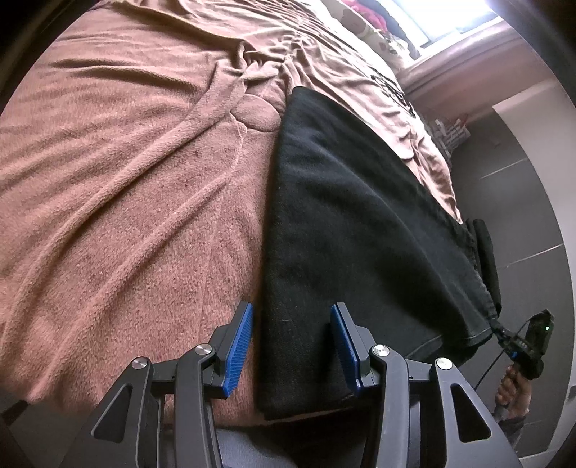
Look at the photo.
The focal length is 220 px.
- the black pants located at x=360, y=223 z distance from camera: 16 cm
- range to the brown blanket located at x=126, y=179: 9 cm
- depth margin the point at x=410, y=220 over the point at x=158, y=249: 14 cm
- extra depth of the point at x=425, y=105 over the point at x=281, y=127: 101 cm
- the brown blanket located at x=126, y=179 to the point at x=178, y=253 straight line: 5 cm
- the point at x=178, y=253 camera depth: 10 cm
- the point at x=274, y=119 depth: 18 cm
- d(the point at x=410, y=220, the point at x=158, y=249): 26 cm
